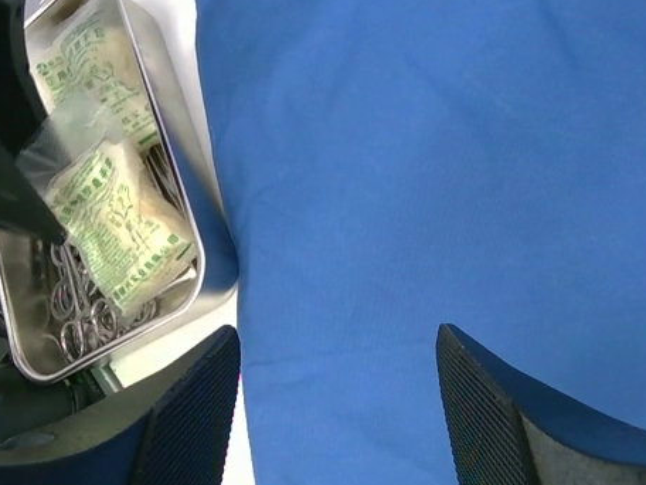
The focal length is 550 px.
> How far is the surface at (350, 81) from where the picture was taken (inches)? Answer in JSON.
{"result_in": 12.1}
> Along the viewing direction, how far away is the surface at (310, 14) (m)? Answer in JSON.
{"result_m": 0.325}
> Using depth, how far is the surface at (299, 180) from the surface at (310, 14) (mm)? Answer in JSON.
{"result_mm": 98}
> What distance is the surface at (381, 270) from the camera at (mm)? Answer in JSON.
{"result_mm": 287}
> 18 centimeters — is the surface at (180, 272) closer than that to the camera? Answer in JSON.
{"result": false}
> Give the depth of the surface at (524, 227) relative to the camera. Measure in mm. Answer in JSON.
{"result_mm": 258}
